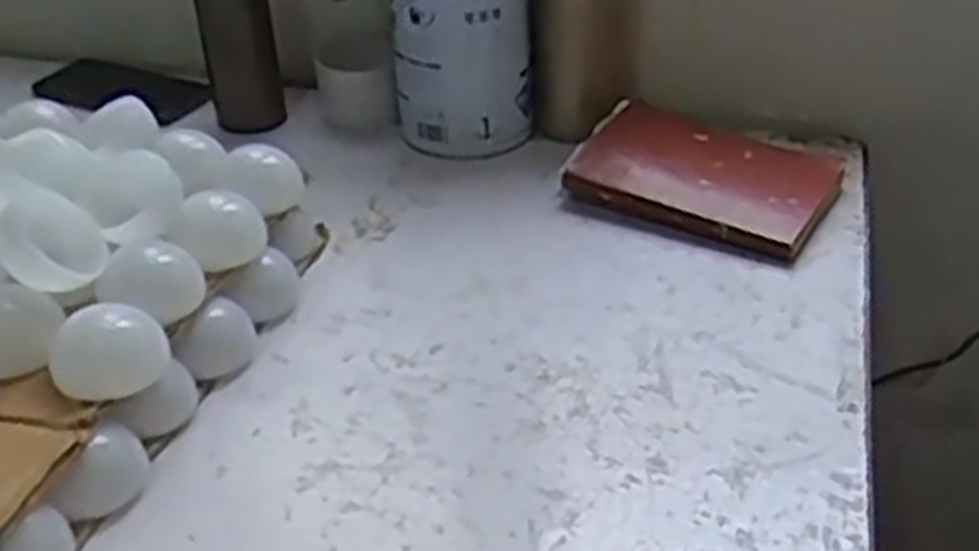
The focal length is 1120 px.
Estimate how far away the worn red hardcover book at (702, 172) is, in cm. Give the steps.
Endpoints: (578, 145), (823, 218)
True span ~ 21.9 cm
Span in pixels = sqrt((823 - 578)**2 + (218 - 145)**2) = 256 px
Distance from the camera = focal length * true span / span in pixels = 1120 * 21.9 / 256 = 95.8 cm
